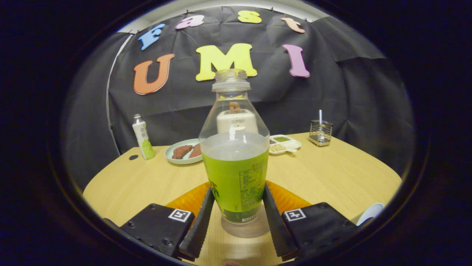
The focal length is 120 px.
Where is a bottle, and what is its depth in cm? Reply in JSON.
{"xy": [233, 137], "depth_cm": 8.8}
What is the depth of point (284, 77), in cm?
54.4
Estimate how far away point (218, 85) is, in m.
0.091
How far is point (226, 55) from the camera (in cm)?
48.8
